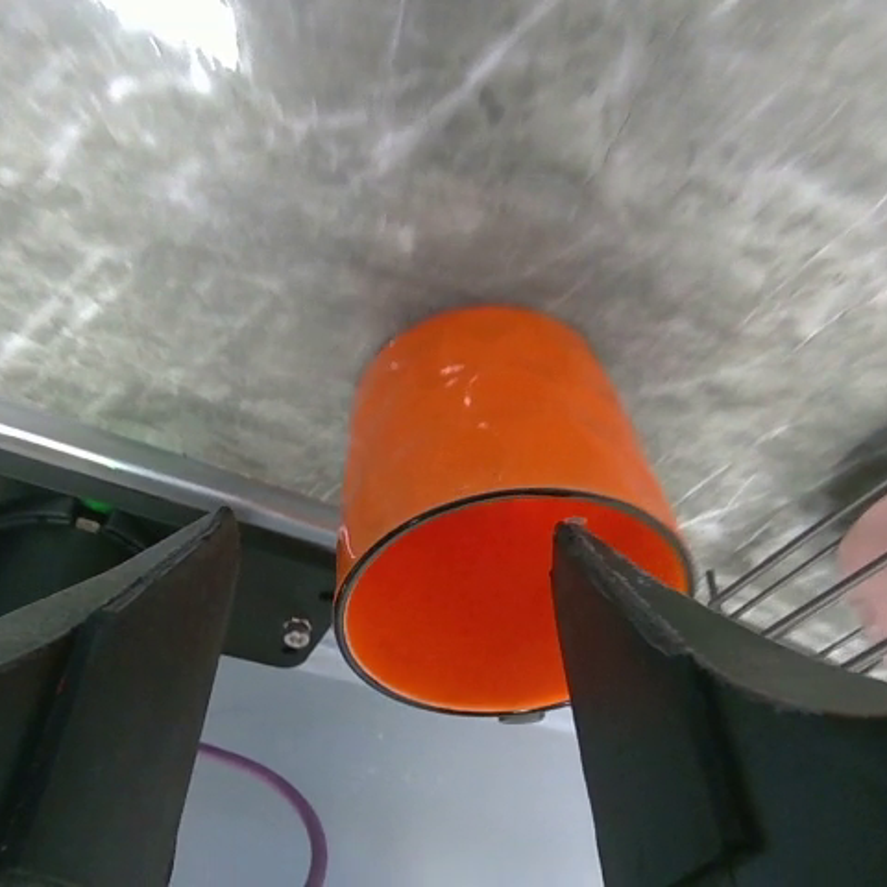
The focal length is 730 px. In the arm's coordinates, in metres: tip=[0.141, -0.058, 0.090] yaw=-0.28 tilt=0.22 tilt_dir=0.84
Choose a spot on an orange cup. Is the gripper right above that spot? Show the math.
Orange cup: at (481, 499)
Going straight down, the gripper lands at: (391, 498)
Error right in the picture ≈ 0.018 m
Error up in the picture ≈ 0.005 m
Picture right, in the arm's axes = (cos(yaw), sin(yaw)) = (cos(-0.28), sin(-0.28)) = (0.961, -0.276)
Picture up, in the arm's axes = (-sin(yaw), cos(yaw)) = (0.276, 0.961)
Move = error right × picture right + error up × picture up = 0.018 × (0.961, -0.276) + 0.005 × (0.276, 0.961) = (0.019, 0.000) m
Target = tip + move = (0.141, -0.058) + (0.019, 0.000) = (0.160, -0.058) m
Distance to move = √(0.019² + 0.000²) = 0.019 m
Lined up (within 0.02 m)? 0.019 < 0.02, so yes
